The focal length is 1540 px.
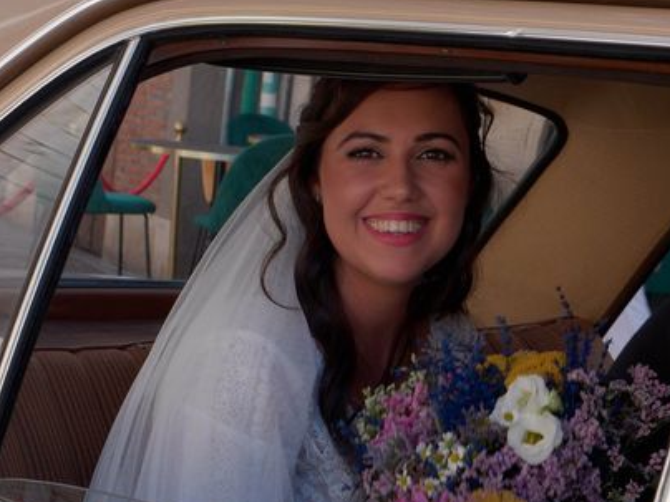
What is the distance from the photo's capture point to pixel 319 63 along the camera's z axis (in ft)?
5.98

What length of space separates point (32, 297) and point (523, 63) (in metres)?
0.55

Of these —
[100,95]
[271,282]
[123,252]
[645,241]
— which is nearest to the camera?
[100,95]

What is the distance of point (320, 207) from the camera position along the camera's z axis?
2.49 meters

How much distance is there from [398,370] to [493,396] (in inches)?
13.6

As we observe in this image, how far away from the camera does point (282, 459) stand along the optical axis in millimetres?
2090

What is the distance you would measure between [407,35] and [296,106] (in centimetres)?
134

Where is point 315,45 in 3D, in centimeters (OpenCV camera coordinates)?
(-2, -21, 156)

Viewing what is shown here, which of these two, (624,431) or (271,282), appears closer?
(624,431)

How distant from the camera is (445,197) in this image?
2.39m

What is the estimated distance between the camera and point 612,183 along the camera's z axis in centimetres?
306

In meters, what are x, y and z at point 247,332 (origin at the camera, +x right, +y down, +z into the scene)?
(-0.13, 0.12, 2.22)

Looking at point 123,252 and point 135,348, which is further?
point 123,252

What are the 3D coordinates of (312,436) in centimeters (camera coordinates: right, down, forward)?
(-3, 27, 221)

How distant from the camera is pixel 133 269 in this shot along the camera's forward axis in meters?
5.03

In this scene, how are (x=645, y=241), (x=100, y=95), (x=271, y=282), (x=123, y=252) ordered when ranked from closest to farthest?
1. (x=100, y=95)
2. (x=271, y=282)
3. (x=645, y=241)
4. (x=123, y=252)

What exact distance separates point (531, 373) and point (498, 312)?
4.21 feet

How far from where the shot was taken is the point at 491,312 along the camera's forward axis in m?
3.12

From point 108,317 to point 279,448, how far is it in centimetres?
99

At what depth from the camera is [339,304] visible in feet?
7.95

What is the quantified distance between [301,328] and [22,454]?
2.18ft

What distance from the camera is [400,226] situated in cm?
236

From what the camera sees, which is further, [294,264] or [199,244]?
[199,244]
